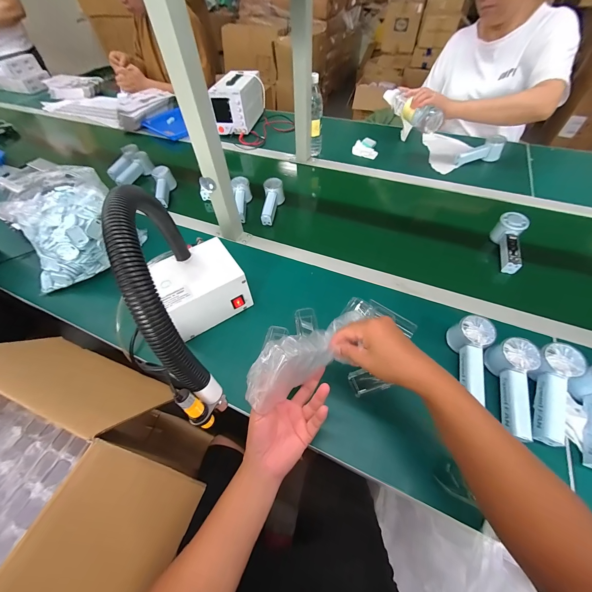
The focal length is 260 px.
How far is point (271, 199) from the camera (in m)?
0.72
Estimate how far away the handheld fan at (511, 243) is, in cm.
60.4
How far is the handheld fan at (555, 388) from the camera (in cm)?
40.3
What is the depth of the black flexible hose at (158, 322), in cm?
33.5
